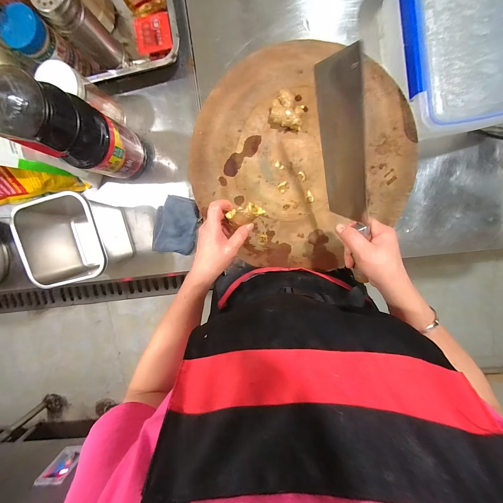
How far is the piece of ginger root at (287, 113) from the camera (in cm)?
40.5
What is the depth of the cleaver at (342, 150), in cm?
31.6
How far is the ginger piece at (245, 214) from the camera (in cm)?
35.3
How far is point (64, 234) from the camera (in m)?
0.442
